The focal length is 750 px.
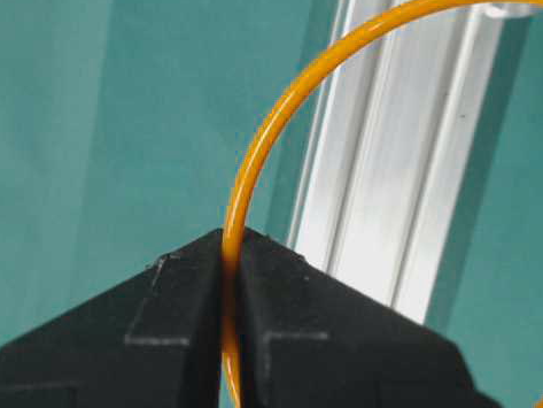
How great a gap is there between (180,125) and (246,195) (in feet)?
0.58

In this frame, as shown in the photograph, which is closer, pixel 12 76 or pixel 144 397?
pixel 144 397

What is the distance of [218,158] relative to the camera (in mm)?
318

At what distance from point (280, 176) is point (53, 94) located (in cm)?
10.2

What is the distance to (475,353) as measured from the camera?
1.152ft

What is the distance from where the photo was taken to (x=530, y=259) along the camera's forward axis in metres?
0.34

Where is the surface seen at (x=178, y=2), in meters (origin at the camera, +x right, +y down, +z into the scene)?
(-0.038, -0.081, 0.301)

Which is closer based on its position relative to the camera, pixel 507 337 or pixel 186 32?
pixel 186 32

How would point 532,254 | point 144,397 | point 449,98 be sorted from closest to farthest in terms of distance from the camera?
point 144,397, point 449,98, point 532,254

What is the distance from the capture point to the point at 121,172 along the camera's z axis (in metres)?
0.32

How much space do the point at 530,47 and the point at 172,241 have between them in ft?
0.57

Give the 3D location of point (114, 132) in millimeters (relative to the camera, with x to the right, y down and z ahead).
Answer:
(-66, -30, 311)

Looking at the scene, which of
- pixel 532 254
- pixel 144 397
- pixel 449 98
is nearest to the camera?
pixel 144 397

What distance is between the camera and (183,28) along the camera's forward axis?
304 mm

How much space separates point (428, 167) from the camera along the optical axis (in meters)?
0.30

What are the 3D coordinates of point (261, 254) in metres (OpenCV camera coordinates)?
(-0.002, 0.009, 0.128)

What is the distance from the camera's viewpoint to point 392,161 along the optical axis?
0.976 feet

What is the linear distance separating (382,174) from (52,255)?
0.479ft

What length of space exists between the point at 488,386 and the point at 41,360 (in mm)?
312

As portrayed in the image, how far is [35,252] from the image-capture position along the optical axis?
320 mm

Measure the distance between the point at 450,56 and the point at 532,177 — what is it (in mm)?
76

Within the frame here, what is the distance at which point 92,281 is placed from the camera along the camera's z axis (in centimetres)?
32.7
